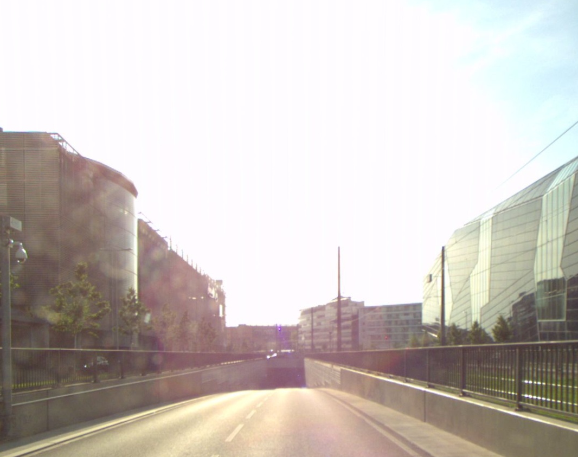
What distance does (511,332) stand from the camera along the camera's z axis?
6805 cm

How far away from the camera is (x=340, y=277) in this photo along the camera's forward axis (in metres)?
39.4

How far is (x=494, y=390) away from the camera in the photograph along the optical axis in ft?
25.6

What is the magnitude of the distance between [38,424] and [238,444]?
4915 millimetres

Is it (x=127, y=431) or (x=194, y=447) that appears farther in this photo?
(x=127, y=431)

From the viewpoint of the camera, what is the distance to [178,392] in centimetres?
2391

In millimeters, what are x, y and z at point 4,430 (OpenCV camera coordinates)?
(-5601, 3901, 9067)

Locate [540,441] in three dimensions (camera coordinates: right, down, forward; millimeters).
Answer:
(3160, 2616, 5668)

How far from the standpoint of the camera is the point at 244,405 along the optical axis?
19.3 metres

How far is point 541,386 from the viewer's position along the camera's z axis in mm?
6372

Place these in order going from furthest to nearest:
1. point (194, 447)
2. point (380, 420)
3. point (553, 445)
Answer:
point (380, 420), point (194, 447), point (553, 445)

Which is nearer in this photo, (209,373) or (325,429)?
(325,429)

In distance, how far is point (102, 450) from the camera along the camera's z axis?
9.20 meters

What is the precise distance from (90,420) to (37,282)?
40627 millimetres

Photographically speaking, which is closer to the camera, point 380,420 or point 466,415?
point 466,415

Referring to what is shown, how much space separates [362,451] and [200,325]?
200ft

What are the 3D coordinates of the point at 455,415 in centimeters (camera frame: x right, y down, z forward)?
(321, 353, 885)

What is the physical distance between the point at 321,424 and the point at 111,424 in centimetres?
616

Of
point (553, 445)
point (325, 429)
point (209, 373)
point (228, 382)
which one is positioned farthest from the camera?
point (228, 382)

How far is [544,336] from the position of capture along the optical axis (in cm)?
6568

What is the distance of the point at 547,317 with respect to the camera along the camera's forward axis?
65.4 m

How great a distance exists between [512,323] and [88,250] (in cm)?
5587

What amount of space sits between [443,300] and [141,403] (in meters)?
27.4
